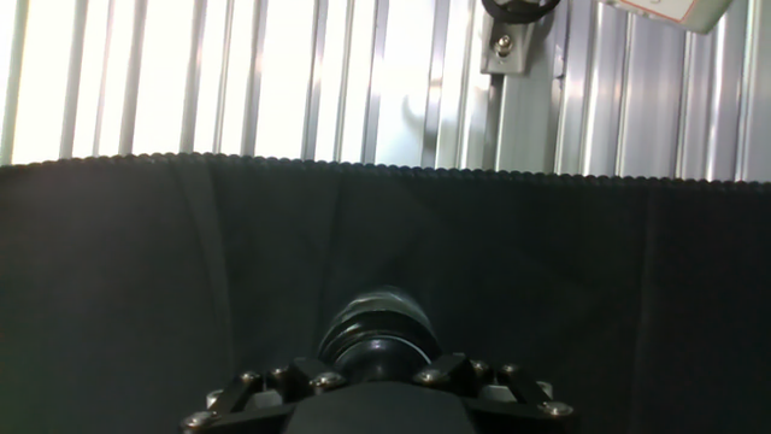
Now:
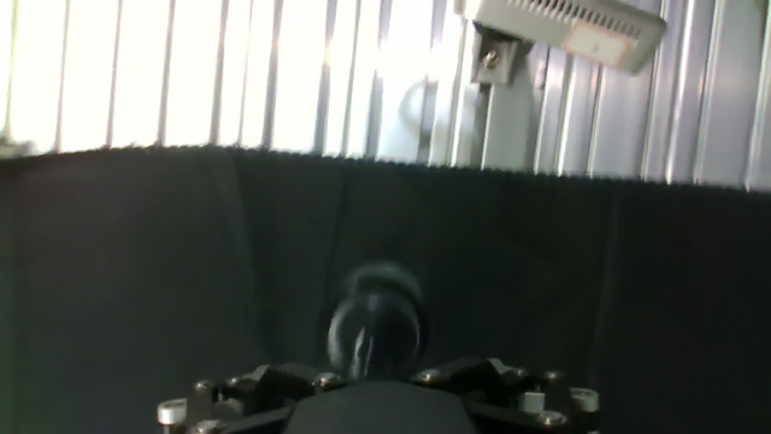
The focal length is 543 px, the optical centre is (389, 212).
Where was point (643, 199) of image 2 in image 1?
[683, 202]
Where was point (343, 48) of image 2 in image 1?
[335, 39]
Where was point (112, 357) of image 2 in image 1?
[74, 403]
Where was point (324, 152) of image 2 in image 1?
[315, 158]
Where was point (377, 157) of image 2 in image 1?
[377, 162]
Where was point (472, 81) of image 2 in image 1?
[483, 72]
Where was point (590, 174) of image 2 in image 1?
[621, 175]
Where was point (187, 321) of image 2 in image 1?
[160, 358]
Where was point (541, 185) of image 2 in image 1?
[564, 189]
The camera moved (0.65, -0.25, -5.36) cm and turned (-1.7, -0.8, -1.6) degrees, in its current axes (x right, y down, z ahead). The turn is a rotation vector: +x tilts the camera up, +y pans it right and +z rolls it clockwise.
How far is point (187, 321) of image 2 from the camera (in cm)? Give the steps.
Same point in image 1: (160, 358)
Lens distortion: small
Corrected for the turn = (160, 358) rotated by (1.7, 0.8, 1.6) degrees = (167, 334)
Disparity in x = 167 - 187 = -20 px
Pixels from centre = 167 - 389 = -222 px
Depth = (focal length * move right - pixels from centre * move ahead) / disparity = (543 * 0.65 - (-222) * (-5.36)) / (-20) = (352.95 - 1189.92) / (-20) = -836.97 / (-20) = 41.8 cm
